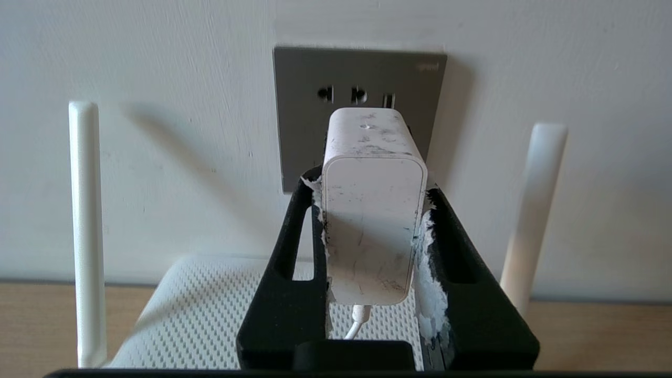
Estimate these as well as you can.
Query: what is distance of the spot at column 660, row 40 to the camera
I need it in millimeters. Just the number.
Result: 192
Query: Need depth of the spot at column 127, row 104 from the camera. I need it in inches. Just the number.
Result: 8.1
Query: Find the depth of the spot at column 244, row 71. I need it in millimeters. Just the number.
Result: 194
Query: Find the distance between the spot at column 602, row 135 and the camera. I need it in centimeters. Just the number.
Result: 22.3
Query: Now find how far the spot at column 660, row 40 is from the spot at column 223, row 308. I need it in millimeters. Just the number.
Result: 316
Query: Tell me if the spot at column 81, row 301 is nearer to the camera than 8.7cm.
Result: No
